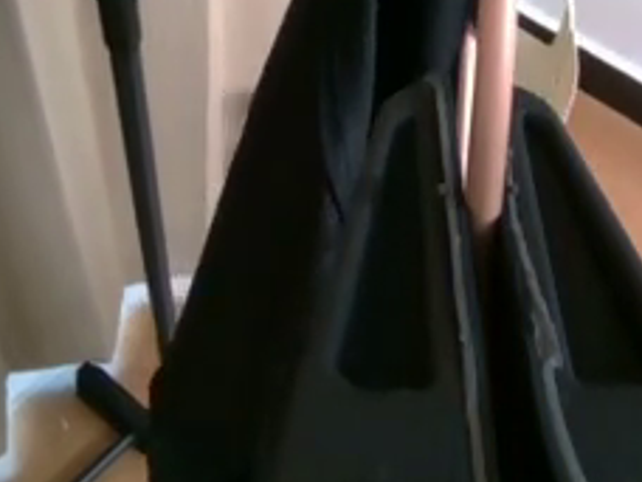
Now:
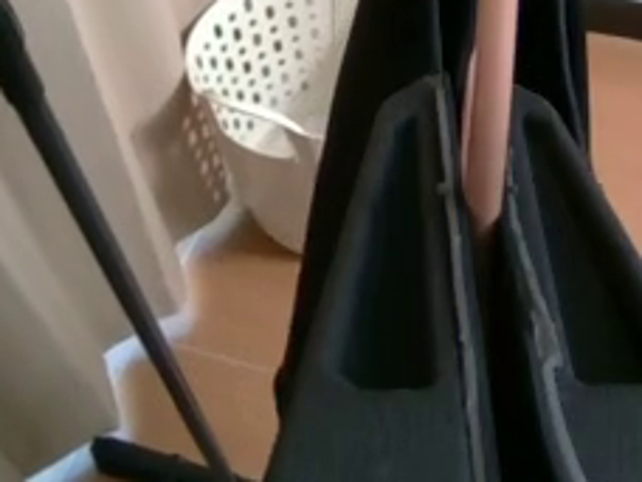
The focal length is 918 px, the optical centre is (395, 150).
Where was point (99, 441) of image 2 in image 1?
[88, 366]
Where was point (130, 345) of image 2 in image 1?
[145, 287]
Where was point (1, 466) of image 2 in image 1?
out of view
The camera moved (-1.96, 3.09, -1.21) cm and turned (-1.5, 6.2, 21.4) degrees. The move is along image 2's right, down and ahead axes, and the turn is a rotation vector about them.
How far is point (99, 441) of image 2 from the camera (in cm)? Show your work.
Match in image 1: (88, 366)
Lens distortion: small
Corrected for the turn = (88, 366) rotated by (1.5, -6.2, -21.4) degrees = (79, 467)
Disparity in y = 467 - 441 = 26 px
Pixels from centre = 467 - 150 = 317 px
Depth = (focal length · move down - pixels from centre · move ahead) / disparity = (918 · 3.09 - 317 · (-1.21)) / 26 = (2836.62 - (-383.57)) / 26 = 3220.19 / 26 = 123.9 cm
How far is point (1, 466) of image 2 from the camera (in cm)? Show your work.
Match in image 1: out of view, so can't triangulate
Depth by eye ≈ 109.4 cm
